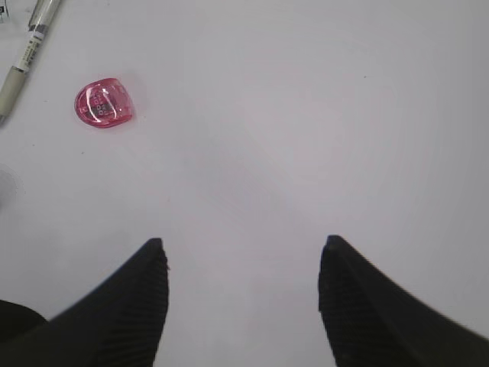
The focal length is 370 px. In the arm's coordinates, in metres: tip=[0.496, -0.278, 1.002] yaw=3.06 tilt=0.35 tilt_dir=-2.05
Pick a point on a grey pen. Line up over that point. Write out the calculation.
Grey pen: pixel (16, 76)
Where the gripper would land: (204, 171)
Gap right in the picture ≈ -0.148 m
Gap up in the picture ≈ 0.079 m
Picture right, in the arm's axes = (cos(yaw), sin(yaw)) = (cos(3.06), sin(3.06)) = (-0.997, 0.082)
Picture up, in the arm's axes = (-sin(yaw), cos(yaw)) = (-0.082, -0.997)
Move = gap right × picture right + gap up × picture up = -0.148 × (-0.997, 0.082) + 0.079 × (-0.082, -0.997) = (0.141, -0.091) m
Goal = tip + move = (0.496, -0.278) + (0.141, -0.091) = (0.637, -0.369) m
Length of the move = √(0.141² + (-0.091)²) = 0.168 m
Lined up before the move (within 0.02 m)? 0.168 ≥ 0.02, so no
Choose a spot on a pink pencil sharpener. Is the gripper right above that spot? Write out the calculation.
Pink pencil sharpener: pixel (102, 103)
Where the gripper would land: (204, 171)
Gap right in the picture ≈ -0.082 m
Gap up in the picture ≈ 0.058 m
Picture right, in the arm's axes = (cos(yaw), sin(yaw)) = (cos(3.06), sin(3.06)) = (-0.997, 0.082)
Picture up, in the arm's axes = (-sin(yaw), cos(yaw)) = (-0.082, -0.997)
Move = gap right × picture right + gap up × picture up = -0.082 × (-0.997, 0.082) + 0.058 × (-0.082, -0.997) = (0.077, -0.065) m
Goal = tip + move = (0.496, -0.278) + (0.077, -0.065) = (0.573, -0.343) m
Length of the move = √(0.077² + (-0.065)²) = 0.101 m
Lined up (within 0.02 m)? 0.101 ≥ 0.02, so no
